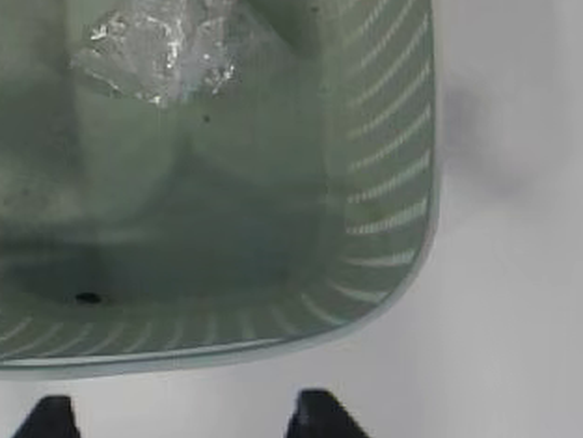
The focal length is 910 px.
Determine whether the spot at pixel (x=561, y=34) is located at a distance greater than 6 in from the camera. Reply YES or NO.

YES

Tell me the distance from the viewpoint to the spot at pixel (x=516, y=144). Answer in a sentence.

The camera depth at the spot at pixel (x=516, y=144) is 12.2 in.

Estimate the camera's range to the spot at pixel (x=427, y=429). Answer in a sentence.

The camera is separated from the spot at pixel (x=427, y=429) by 11.6 in.

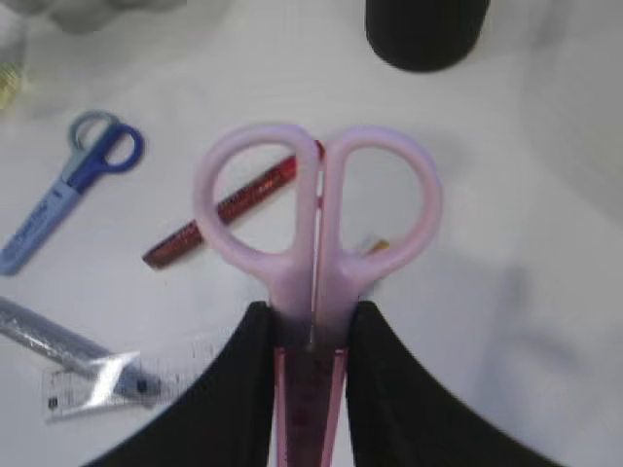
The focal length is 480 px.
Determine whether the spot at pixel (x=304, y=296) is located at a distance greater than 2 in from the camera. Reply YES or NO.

YES

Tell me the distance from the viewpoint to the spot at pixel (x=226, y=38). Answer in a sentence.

The camera depth at the spot at pixel (x=226, y=38) is 13.9 in.

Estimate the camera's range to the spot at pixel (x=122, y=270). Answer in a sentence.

The camera is separated from the spot at pixel (x=122, y=270) by 11.9 in.

